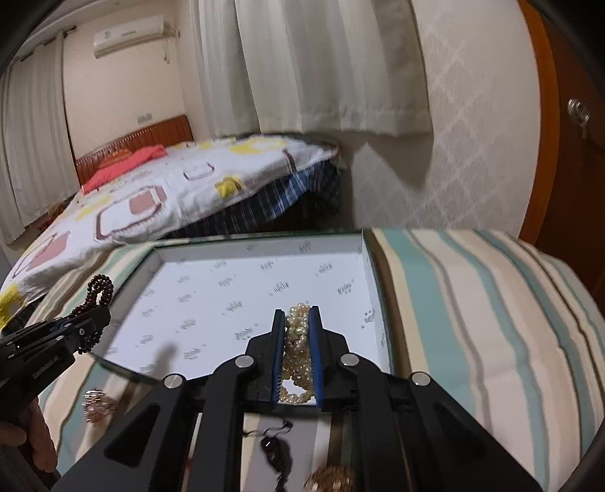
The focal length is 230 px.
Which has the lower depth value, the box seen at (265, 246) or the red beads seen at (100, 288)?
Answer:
The red beads
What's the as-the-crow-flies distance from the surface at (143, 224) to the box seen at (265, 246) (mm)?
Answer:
455 millimetres
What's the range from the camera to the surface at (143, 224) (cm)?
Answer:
53.8 centimetres
